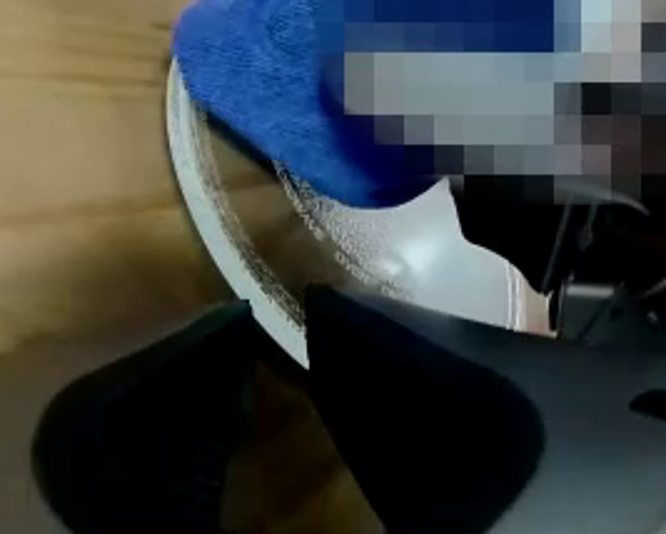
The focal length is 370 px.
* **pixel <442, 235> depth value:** 8.8 inches
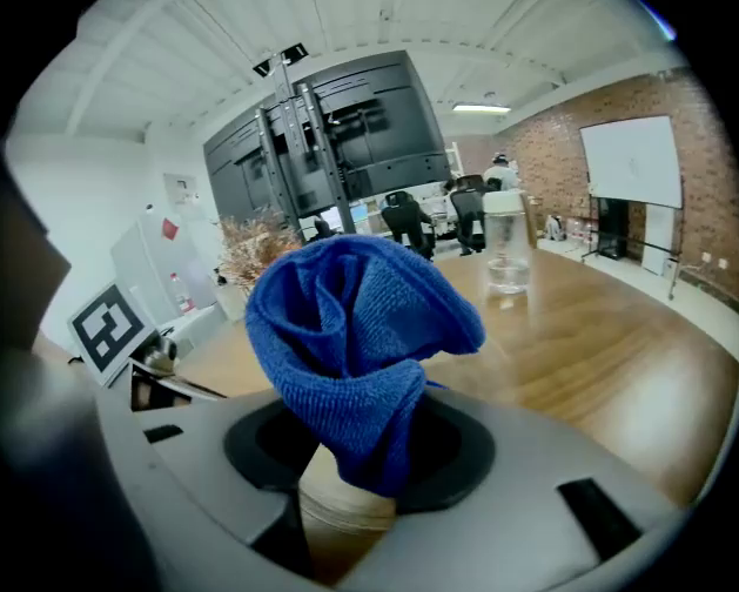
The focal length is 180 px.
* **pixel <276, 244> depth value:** 15.6 inches
